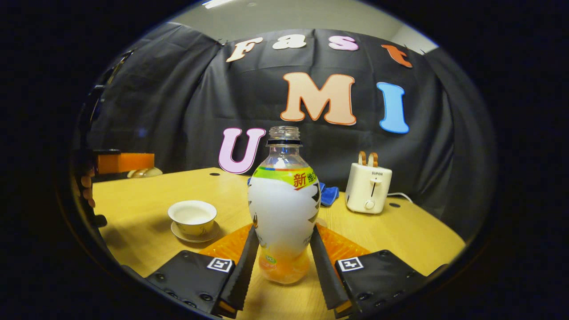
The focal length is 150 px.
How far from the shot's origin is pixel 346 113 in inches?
22.83

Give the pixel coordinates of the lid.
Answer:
(144, 172)

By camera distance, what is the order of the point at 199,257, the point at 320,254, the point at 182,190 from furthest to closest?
the point at 182,190 > the point at 320,254 > the point at 199,257

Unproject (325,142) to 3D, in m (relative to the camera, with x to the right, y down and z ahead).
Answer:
(0.187, -0.114, 0.635)

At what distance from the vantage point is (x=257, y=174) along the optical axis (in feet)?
0.341

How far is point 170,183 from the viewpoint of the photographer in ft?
1.531

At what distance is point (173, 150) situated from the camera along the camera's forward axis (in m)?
0.784

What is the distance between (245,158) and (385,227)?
727 millimetres

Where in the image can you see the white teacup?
[192,217]

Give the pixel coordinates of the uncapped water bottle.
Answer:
(284, 200)

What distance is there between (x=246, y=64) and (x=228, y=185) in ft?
2.970

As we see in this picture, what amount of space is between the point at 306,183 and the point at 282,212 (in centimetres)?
2.9

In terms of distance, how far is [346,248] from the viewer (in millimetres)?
81

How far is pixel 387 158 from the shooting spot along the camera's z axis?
526 millimetres

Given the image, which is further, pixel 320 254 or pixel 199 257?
pixel 320 254

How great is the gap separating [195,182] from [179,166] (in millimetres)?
455

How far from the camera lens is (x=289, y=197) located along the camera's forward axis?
3.62 inches

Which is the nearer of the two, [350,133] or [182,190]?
[182,190]

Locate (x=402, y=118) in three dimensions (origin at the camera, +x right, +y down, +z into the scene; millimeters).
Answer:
(552, -239, 469)

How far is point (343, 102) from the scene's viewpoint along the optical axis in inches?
22.72
